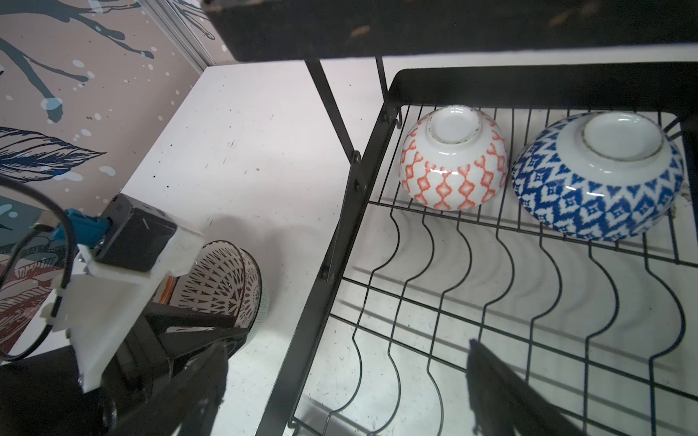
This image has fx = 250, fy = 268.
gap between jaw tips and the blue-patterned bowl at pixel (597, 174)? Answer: 0.228 m.
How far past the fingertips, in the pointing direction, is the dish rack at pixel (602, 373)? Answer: 0.051 m.
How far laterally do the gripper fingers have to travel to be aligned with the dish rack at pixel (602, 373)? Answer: 0.185 m to the right.
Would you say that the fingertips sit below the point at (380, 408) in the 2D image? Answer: No.
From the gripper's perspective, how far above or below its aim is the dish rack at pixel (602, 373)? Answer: 0.088 m down.
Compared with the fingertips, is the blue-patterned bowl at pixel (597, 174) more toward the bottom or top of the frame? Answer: Top.
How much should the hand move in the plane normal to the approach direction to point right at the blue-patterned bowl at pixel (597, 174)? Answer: 0.191 m to the right and 0.030 m up.
